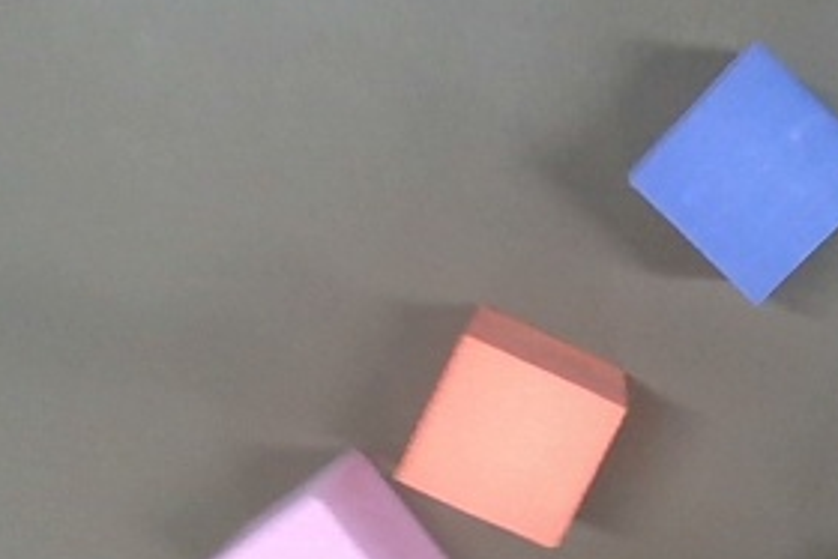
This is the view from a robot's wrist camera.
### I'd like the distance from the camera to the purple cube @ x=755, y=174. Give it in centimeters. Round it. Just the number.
38

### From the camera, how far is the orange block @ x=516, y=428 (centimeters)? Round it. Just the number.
41

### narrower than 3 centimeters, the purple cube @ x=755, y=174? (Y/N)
N

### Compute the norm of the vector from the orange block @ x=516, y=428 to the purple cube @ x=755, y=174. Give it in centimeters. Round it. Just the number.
12

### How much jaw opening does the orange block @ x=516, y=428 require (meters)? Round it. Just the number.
0.06

